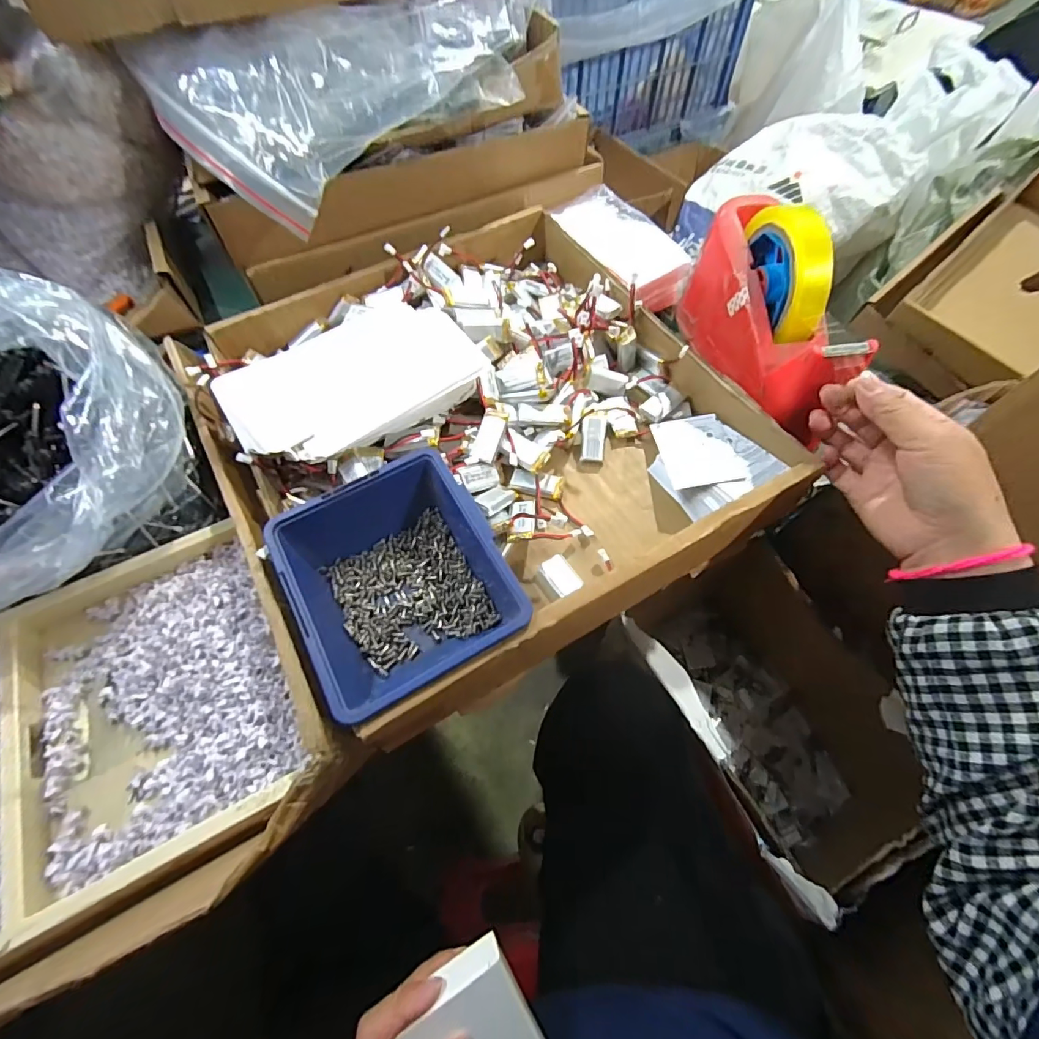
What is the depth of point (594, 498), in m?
0.352
